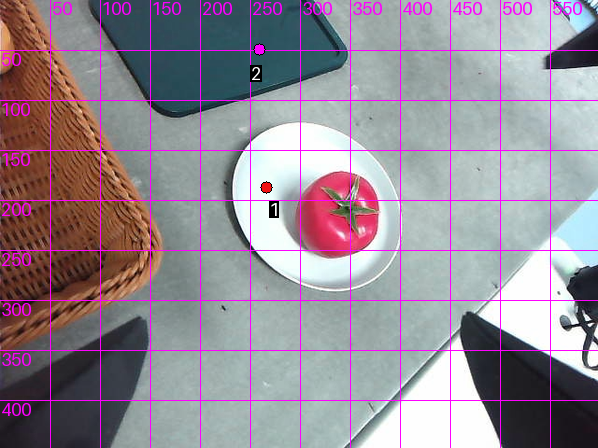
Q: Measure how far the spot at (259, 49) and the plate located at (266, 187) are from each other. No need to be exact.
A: 18 centimeters
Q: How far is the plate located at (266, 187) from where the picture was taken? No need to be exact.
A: 43 centimeters
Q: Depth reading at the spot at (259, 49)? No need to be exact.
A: 50 centimeters
